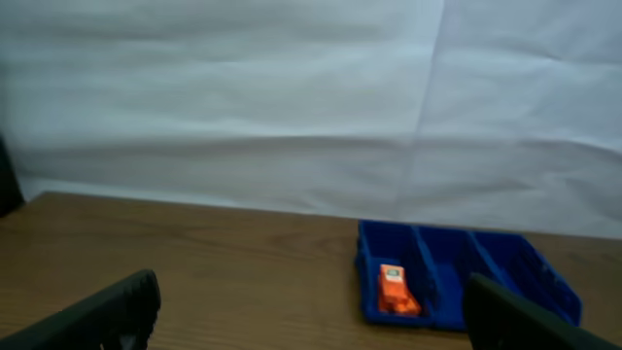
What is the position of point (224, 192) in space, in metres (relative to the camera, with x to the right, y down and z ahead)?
(-0.169, 0.036, 0.674)

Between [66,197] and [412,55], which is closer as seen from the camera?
[412,55]

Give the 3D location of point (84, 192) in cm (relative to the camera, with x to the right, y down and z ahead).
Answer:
(-48.8, 3.6, 69.2)

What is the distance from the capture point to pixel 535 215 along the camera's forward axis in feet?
2.236

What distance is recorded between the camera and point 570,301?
1.439ft

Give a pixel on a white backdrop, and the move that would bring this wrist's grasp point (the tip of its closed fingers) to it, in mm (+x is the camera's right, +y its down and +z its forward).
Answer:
(243, 87), offset (-111, -197, 480)

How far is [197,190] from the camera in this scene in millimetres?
675

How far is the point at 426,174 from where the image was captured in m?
0.636

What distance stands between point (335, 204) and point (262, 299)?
267mm

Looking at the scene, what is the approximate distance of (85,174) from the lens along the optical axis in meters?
0.673

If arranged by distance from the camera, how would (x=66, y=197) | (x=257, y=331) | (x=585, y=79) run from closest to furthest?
(x=257, y=331) → (x=585, y=79) → (x=66, y=197)

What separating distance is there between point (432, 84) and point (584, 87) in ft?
0.898

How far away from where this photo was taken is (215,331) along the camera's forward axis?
1.401 ft

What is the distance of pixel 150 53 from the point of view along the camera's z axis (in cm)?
55.9

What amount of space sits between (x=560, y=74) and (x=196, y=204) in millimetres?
743

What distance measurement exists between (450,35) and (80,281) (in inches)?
28.17

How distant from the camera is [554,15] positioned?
51.6cm
